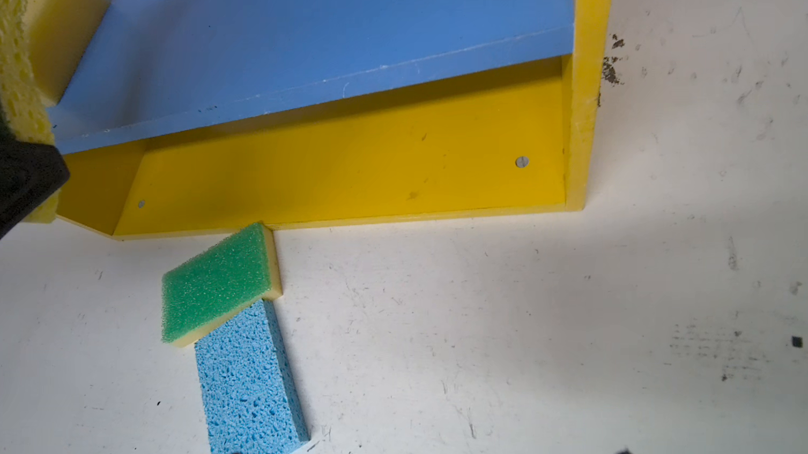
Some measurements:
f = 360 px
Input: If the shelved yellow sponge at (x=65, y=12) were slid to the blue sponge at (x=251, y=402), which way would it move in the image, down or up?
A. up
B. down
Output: B
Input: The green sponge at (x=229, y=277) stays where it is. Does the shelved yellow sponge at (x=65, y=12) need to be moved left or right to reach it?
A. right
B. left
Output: A
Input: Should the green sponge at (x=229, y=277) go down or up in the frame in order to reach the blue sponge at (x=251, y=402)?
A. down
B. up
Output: A
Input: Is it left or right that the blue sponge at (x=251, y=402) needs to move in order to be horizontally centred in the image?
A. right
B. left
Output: A
